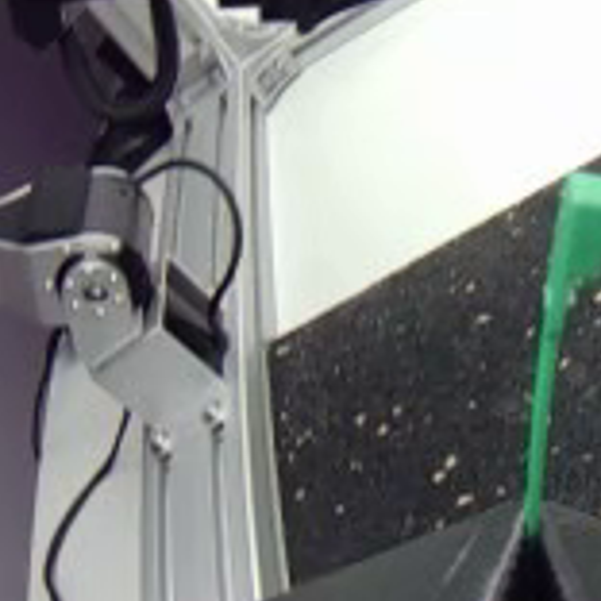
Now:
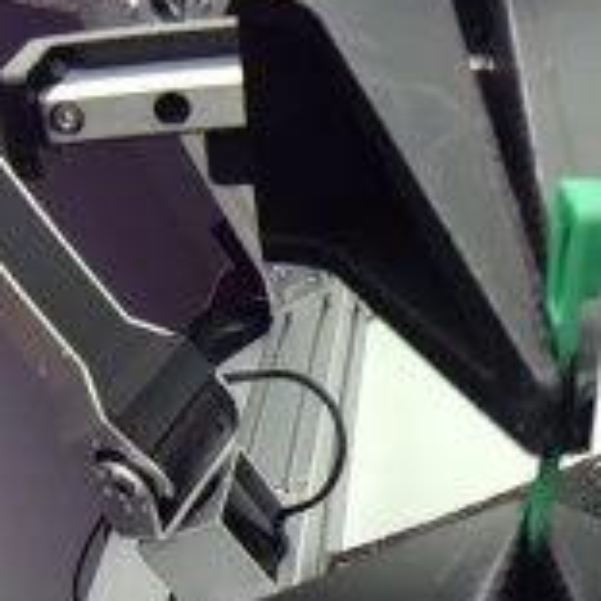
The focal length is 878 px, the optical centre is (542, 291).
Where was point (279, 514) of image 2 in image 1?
[211, 307]
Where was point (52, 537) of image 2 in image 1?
out of view
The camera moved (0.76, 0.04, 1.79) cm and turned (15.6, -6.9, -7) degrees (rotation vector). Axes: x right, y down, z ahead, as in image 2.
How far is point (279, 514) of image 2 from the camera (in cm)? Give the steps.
In image 1: (211, 307)
Lens distortion: too large to triangulate
Depth ≈ 46.6 cm
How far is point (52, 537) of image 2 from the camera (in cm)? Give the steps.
In image 1: out of view, so can't triangulate
Depth ≈ 150.2 cm
